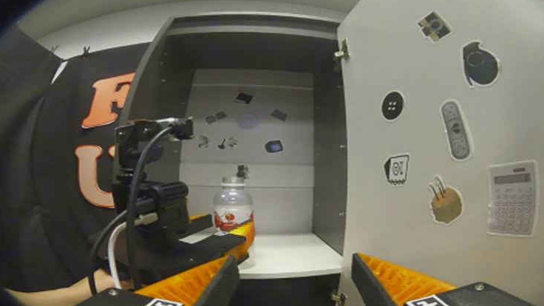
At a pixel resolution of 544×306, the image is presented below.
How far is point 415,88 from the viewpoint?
0.191 meters

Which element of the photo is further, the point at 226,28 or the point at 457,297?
the point at 226,28

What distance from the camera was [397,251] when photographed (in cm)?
20.2

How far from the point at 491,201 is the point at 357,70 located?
290mm

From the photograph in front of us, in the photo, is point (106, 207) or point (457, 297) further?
point (106, 207)

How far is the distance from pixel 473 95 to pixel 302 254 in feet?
1.432

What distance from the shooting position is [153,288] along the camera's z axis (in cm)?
8.7

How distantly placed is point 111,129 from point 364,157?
0.841 m

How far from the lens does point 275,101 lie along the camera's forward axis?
68.3 centimetres

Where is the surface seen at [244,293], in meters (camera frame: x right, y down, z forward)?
(-0.086, 0.434, 0.540)

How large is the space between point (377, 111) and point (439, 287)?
9.62 inches

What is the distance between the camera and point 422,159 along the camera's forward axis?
0.184m

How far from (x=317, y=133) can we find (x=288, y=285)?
0.510 m

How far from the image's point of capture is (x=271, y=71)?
0.692 meters

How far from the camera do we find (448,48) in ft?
0.452

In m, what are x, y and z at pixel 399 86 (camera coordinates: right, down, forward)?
(0.136, -0.085, 0.219)

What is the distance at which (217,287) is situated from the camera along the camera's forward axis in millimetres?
101

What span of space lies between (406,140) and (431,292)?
17.6 cm

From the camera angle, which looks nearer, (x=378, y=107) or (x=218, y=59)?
(x=378, y=107)

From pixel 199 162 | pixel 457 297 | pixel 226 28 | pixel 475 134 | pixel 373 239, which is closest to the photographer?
pixel 457 297

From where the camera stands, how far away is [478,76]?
0.111 meters

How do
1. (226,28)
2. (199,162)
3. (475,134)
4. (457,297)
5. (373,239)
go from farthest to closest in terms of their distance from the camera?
1. (199,162)
2. (226,28)
3. (373,239)
4. (475,134)
5. (457,297)

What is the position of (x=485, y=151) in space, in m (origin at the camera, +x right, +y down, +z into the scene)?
(0.144, -0.004, 0.111)
